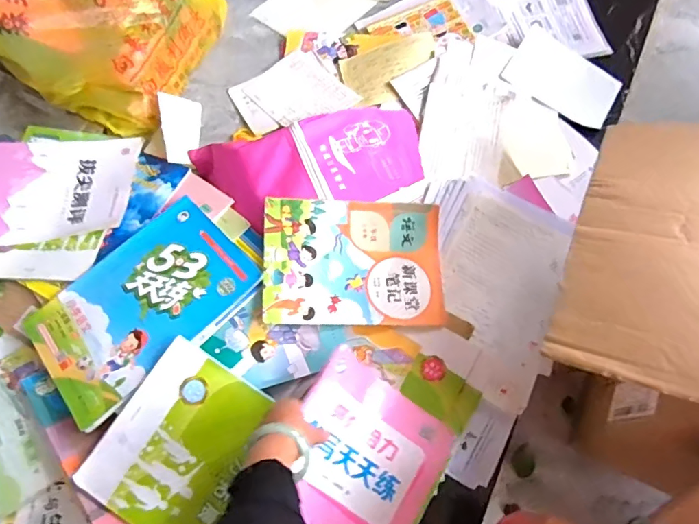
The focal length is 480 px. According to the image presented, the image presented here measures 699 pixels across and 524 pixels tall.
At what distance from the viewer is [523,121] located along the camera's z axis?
0.88 m

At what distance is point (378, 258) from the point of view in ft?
2.33

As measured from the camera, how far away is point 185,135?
0.86m

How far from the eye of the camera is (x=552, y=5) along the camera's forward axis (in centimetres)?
102.6

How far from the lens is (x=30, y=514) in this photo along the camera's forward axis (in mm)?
616

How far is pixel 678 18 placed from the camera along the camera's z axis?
3.394ft

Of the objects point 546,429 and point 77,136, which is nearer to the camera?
point 546,429

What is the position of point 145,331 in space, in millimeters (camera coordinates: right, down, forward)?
(-274, 94, 651)

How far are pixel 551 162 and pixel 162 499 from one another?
79.6cm

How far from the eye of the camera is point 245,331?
651mm

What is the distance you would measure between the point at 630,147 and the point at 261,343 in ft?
1.65

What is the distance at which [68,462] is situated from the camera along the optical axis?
0.60 meters

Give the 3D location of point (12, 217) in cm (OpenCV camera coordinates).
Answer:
(-55.8, -7.3, 80.2)

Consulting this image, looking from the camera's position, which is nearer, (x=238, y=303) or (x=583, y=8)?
(x=238, y=303)

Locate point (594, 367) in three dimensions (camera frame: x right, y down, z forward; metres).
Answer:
(0.223, 0.096, 0.436)

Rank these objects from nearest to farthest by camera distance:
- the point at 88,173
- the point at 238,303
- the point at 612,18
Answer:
the point at 238,303
the point at 88,173
the point at 612,18

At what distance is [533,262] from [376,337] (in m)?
0.29

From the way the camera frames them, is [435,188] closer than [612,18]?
Yes

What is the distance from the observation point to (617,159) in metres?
0.52

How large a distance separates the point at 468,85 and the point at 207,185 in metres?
0.51

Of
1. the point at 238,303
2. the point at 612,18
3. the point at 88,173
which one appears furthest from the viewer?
the point at 612,18

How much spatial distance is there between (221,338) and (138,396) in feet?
0.40

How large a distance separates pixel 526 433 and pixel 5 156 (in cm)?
97.0
